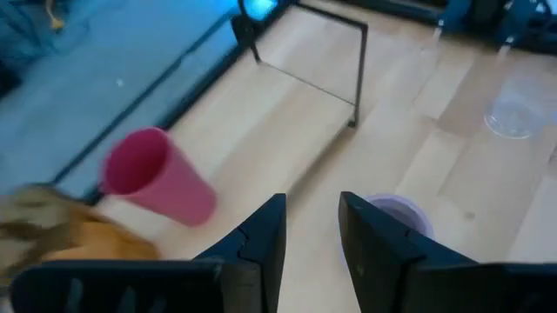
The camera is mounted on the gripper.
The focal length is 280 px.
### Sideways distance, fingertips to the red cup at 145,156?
15.3 centimetres left.

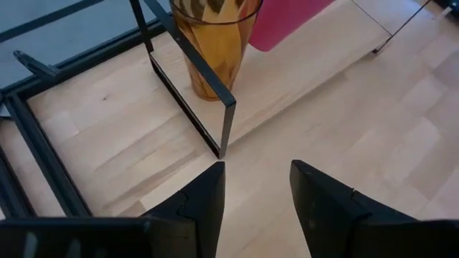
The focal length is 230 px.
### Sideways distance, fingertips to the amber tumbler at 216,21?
2.4 centimetres left.

